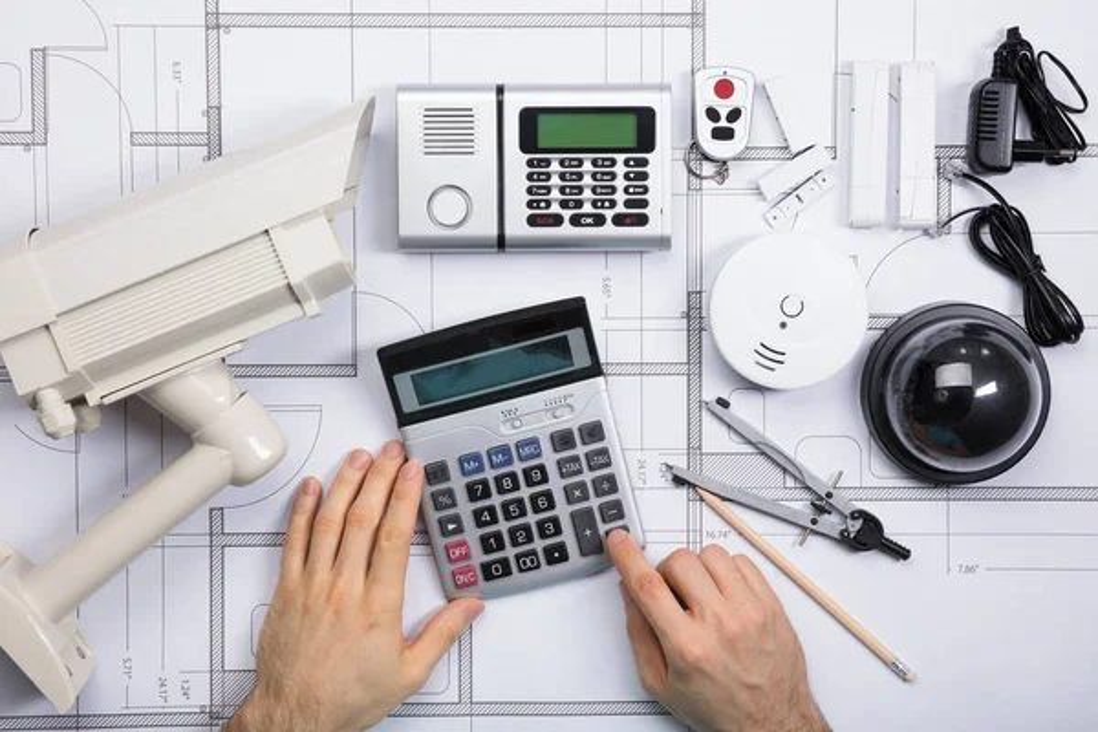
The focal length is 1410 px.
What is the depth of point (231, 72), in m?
0.87
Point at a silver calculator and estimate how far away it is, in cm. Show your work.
Position in the image: (513, 449)
Endpoints: (487, 321), (542, 584)
Size in pixels = sqrt((542 - 487)^2 + (584 - 321)^2) = 269 px
Real size ≈ 16.3 cm
Depth = focal length * real size / size in pixels = 1410 * 16.3 / 269 = 85.4 cm
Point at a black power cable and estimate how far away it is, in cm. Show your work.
Position in the image: (1022, 268)
Endpoints: (958, 171), (1071, 343)
Size in pixels = sqrt((1071 - 958)^2 + (343 - 171)^2) = 206 px
Real size ≈ 12.7 cm
Depth = focal length * real size / size in pixels = 1410 * 12.7 / 206 = 86.9 cm
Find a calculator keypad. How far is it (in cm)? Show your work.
Position in the image: (526, 505)
Endpoints: (445, 538), (619, 467)
Size in pixels = sqrt((619 - 445)^2 + (538 - 467)^2) = 188 px
Real size ≈ 11.4 cm
Depth = focal length * real size / size in pixels = 1410 * 11.4 / 188 = 85.5 cm
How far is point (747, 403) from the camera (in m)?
0.88
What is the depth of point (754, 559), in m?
0.88
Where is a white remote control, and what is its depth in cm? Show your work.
Position in the image: (723, 110)
Endpoints: (720, 161), (725, 66)
Size in pixels = sqrt((725 - 720)^2 + (161 - 66)^2) = 95 px
Real size ≈ 5.8 cm
Depth = focal length * real size / size in pixels = 1410 * 5.8 / 95 = 86.1 cm
